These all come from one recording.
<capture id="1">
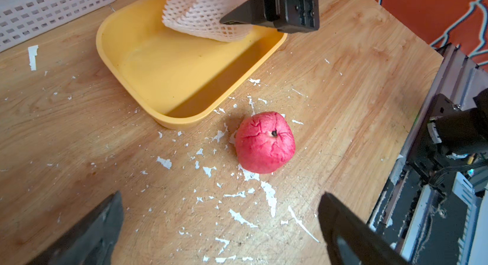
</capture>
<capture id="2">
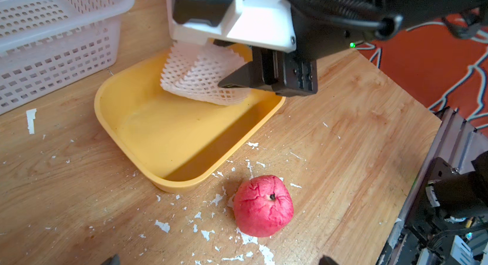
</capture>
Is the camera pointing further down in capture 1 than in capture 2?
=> Yes.
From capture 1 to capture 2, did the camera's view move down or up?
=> Up.
